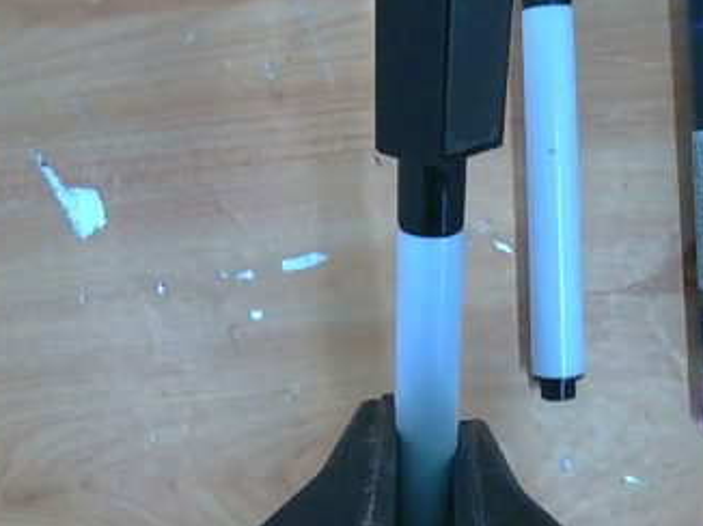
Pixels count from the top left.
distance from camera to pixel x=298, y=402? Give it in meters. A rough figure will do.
0.16
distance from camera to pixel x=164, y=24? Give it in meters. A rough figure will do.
0.16
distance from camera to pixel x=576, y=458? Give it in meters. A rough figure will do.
0.16
